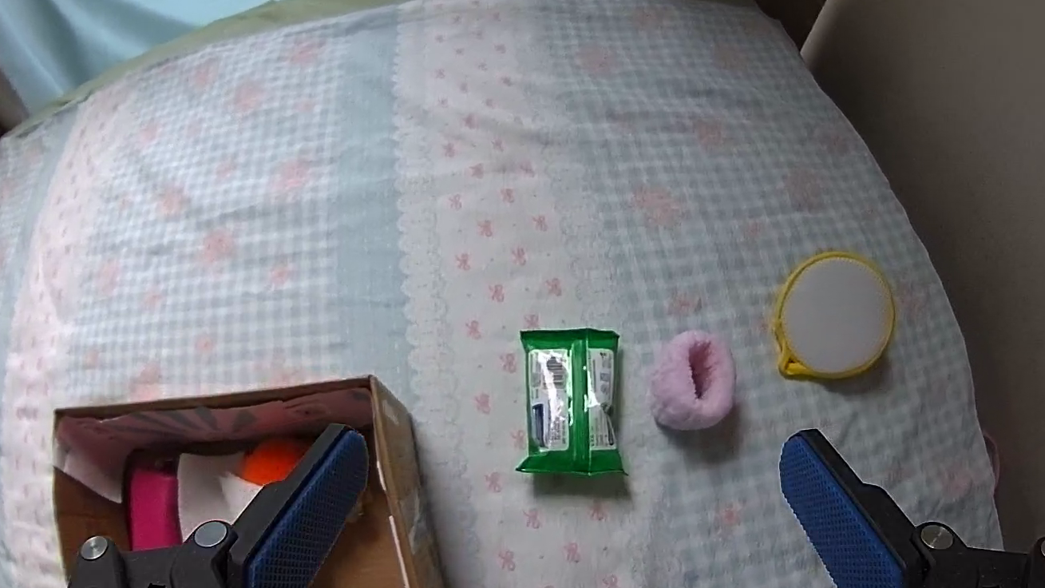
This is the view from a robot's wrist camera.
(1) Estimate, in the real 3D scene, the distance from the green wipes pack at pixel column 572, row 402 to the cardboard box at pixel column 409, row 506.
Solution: 138 mm
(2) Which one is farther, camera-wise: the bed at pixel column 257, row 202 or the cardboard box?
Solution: The bed
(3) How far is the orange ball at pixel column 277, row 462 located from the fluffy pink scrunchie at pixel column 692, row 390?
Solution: 297 mm
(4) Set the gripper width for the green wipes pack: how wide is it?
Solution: 65 mm
